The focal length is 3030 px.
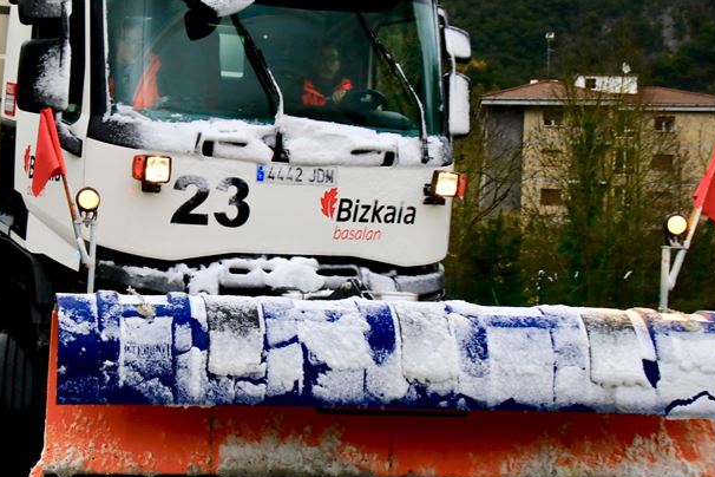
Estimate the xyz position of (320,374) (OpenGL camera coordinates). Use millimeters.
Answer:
(-136, -499, -11114)

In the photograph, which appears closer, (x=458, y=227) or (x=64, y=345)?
(x=64, y=345)

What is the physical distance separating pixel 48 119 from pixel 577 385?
9.44 feet

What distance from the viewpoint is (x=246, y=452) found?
1185cm

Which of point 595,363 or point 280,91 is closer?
point 595,363

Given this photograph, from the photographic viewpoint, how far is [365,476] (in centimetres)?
1198

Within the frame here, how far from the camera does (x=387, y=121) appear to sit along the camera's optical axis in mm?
15396

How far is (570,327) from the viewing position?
1160 centimetres

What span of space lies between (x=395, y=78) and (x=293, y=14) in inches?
27.2

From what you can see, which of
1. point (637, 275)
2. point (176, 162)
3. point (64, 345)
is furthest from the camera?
point (637, 275)

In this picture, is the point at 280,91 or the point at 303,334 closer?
the point at 303,334

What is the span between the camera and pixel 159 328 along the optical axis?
11.1m

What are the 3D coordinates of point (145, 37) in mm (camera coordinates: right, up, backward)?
(-1017, 966, -14535)

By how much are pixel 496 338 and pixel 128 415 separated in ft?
4.80

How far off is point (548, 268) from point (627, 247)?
10.2ft

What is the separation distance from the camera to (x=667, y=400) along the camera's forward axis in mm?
11419

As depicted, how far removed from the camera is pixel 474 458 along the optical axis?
1210 centimetres

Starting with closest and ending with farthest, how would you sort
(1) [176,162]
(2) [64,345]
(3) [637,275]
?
(2) [64,345] → (1) [176,162] → (3) [637,275]

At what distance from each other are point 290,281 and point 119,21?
1493mm

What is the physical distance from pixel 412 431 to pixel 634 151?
67129mm

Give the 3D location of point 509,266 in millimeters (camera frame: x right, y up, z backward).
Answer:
(3485, -637, -69742)

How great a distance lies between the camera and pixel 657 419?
1221 cm

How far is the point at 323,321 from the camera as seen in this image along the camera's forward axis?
1134 centimetres
